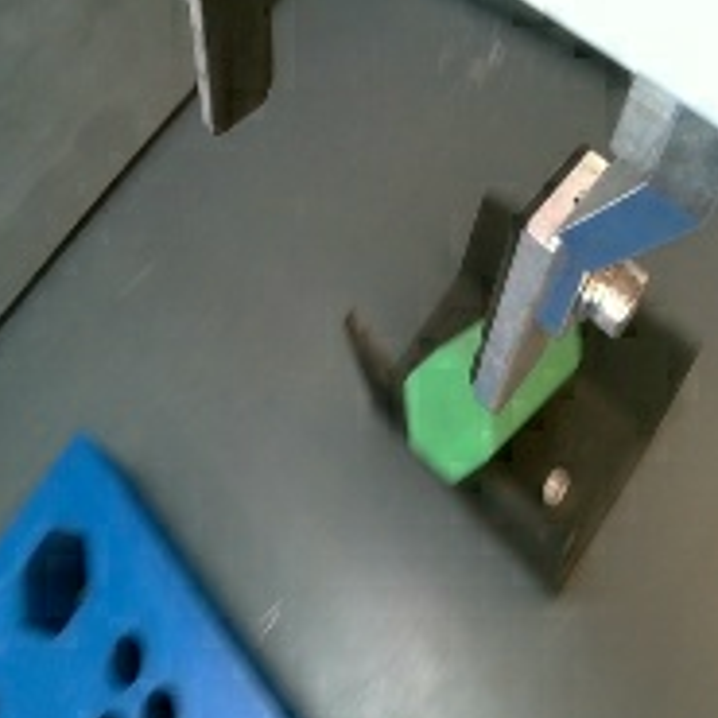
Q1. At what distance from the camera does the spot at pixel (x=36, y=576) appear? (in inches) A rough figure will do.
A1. The depth is 12 inches.

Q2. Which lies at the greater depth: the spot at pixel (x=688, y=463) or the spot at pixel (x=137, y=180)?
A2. The spot at pixel (x=137, y=180) is more distant.

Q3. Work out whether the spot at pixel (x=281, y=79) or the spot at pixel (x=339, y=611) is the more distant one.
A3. The spot at pixel (x=281, y=79) is the farther one.

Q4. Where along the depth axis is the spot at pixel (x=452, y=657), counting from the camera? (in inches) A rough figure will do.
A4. I'd estimate 12 inches.

